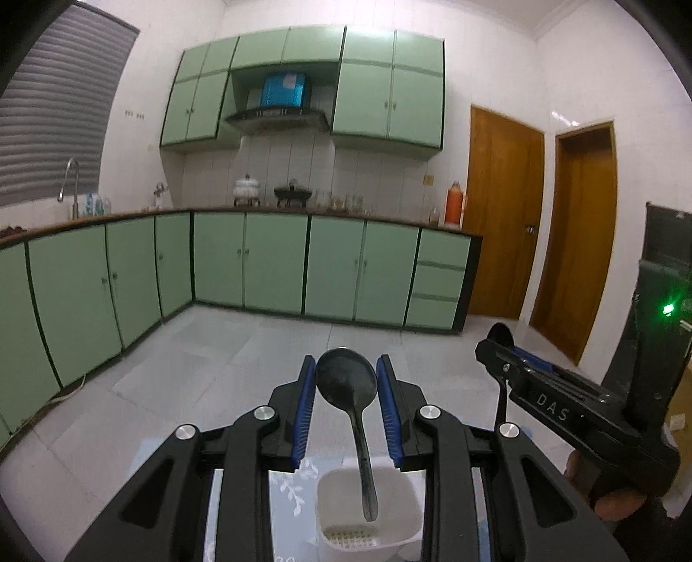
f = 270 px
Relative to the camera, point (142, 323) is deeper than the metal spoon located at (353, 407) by 1.15 m.
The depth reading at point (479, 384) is 1.29 m.
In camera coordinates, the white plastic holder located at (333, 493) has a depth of 0.15 m.
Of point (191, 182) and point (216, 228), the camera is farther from point (191, 182).
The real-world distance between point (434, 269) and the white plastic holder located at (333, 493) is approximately 1.72 m.
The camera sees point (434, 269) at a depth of 1.73 m.
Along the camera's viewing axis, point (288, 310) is 1.89 m out.
